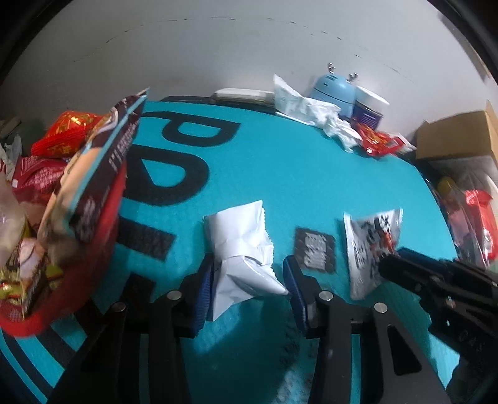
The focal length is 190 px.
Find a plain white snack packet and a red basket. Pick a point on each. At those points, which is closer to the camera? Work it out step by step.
Plain white snack packet: pixel (242, 248), depth ≈ 10.1 cm
Red basket: pixel (93, 248), depth ≈ 6.2 cm
Comparison: 6.2 < 10.1
Closer to the camera: red basket
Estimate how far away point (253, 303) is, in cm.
11.3
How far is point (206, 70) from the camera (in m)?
0.324
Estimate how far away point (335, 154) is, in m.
0.242
